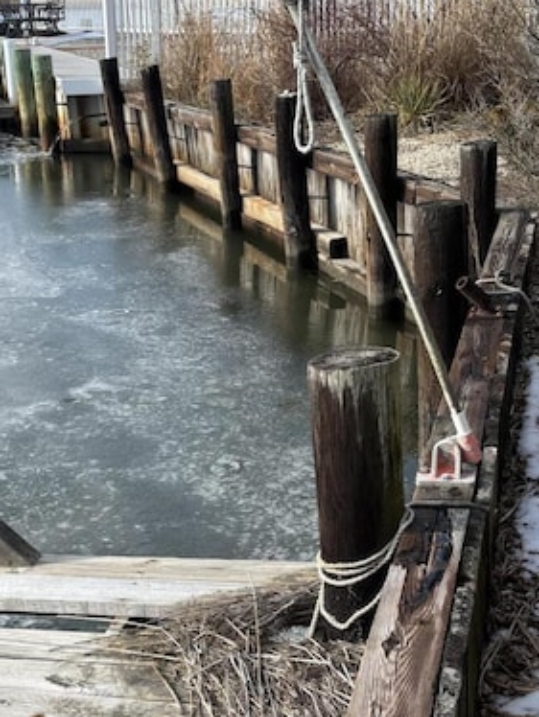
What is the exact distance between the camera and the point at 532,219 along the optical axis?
745 centimetres

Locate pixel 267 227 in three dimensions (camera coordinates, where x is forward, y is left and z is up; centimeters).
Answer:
(1121, 2, 119)

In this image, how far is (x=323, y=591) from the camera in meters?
3.28

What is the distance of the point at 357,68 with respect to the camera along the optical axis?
12.5 meters

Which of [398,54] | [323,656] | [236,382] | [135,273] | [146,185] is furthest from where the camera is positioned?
[146,185]

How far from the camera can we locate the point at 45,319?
343 inches

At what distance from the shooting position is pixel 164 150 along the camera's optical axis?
13771 mm

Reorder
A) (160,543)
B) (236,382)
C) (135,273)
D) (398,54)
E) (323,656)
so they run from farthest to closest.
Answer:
(398,54) > (135,273) > (236,382) > (160,543) > (323,656)

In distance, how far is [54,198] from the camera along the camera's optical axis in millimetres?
14101

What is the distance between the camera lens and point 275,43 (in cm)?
1299

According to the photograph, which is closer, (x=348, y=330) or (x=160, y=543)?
(x=160, y=543)

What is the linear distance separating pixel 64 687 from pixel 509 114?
748cm

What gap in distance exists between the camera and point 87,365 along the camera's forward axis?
762cm

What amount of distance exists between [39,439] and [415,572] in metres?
3.77

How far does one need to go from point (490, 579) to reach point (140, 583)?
3.90 feet

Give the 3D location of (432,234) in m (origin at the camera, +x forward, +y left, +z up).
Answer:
(4.92, -0.66, 0.49)

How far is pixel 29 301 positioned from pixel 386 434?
6497 mm

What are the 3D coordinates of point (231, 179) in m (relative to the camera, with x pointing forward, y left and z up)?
(11.48, 0.37, 1.67)

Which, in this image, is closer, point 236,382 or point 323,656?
point 323,656

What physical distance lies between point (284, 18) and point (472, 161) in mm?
6625

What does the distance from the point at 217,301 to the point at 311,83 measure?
2.87 metres

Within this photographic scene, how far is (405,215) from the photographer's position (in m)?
8.23

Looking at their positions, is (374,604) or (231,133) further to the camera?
(231,133)
